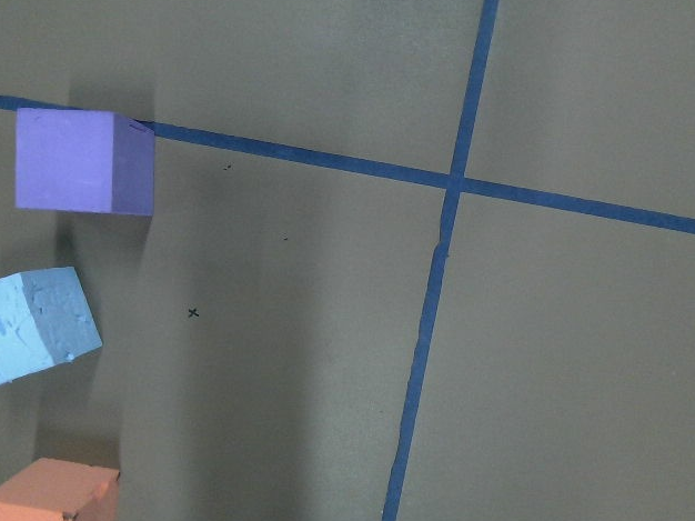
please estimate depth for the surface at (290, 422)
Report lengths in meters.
0.367m
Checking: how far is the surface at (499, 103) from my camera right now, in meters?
0.351m
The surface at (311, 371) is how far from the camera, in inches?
14.4in
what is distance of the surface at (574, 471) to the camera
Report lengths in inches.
14.3in
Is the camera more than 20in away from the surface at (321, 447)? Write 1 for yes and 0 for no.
0
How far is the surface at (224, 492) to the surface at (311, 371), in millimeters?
109mm
